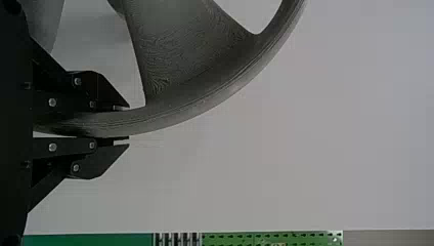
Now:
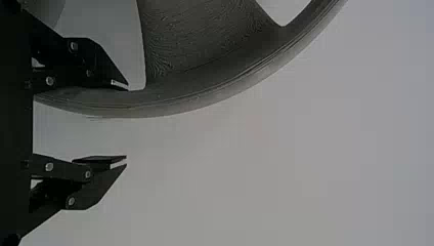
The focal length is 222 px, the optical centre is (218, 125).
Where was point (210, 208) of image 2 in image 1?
[205, 202]
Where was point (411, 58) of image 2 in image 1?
[323, 81]
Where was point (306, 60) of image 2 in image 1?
[255, 91]
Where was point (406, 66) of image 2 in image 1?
[321, 86]
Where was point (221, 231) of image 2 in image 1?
[216, 218]
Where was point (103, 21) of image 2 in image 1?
[118, 83]
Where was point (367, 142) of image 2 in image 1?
[307, 140]
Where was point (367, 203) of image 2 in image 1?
[315, 182]
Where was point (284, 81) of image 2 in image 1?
[243, 106]
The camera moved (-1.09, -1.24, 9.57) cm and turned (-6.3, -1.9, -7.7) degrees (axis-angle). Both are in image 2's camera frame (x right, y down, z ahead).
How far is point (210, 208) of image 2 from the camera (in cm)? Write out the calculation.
Match in image 1: (205, 202)
Lens distortion: small
With the camera's turn undone = (205, 202) rotated by (6.3, 1.9, 7.7) degrees = (204, 174)
Shift in y = 174 − 208 = -34 px
Pixels from centre = 174 − 125 = 49 px
Depth = (focal length × move down − pixels from centre × move ahead) ÷ shift = (222 × (-1.24) − 49 × 9.57) ÷ (-34) = (-275.28 − 468.93) ÷ (-34) = -744.21 ÷ (-34) = 21.9 cm
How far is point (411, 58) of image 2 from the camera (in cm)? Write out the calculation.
Match in image 1: (323, 81)
Lens distortion: small
With the camera's turn undone = (323, 81) rotated by (6.3, 1.9, 7.7) degrees = (342, 70)
Shift in x = 342 − 411 = -69 px
Pixels from centre = 342 − 218 = 124 px
Depth = (focal length × move right − pixels from centre × move ahead) ÷ shift = (222 × (-1.09) − 124 × 9.57) ÷ (-69) = (-241.98 − 1186.68) ÷ (-69) = -1428.66 ÷ (-69) = 20.7 cm
